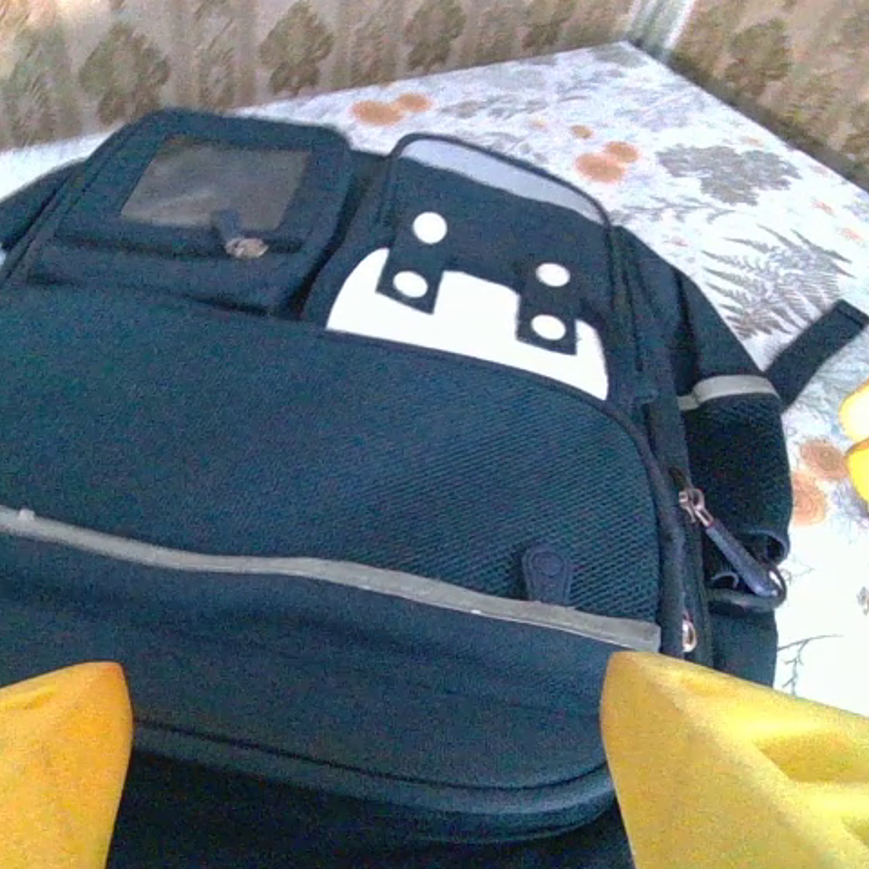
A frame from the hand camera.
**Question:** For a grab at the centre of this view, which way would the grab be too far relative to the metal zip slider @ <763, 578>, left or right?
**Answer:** left

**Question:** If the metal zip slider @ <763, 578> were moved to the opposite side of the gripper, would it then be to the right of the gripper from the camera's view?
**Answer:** no

